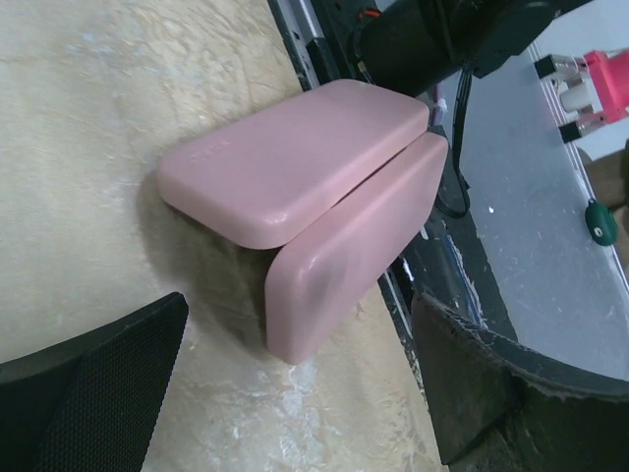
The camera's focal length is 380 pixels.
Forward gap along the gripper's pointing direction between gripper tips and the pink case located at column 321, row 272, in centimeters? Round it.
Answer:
1 centimeter
